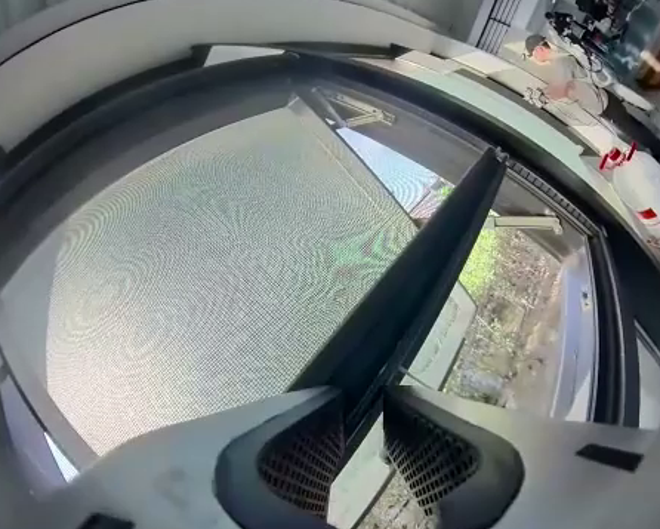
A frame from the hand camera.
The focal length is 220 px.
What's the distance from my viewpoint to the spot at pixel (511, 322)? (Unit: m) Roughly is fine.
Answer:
1.57m
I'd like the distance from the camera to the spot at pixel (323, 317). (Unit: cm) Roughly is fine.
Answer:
41cm
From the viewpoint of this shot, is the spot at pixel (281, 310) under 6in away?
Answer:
no
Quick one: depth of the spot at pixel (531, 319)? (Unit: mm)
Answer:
1462mm
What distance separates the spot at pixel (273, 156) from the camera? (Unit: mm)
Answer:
481mm
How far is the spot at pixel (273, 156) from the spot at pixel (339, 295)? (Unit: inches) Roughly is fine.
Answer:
13in
